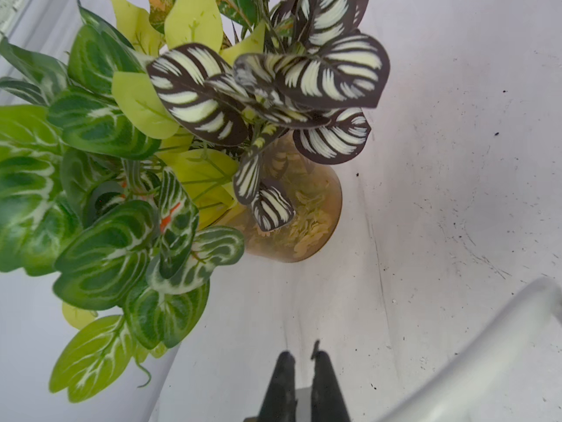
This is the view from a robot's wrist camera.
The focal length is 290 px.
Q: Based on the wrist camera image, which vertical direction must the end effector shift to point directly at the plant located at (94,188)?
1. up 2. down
1
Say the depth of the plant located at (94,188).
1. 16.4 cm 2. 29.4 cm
1
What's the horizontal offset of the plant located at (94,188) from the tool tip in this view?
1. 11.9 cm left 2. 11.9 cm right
1
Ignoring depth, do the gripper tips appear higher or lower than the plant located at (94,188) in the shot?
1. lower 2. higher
1
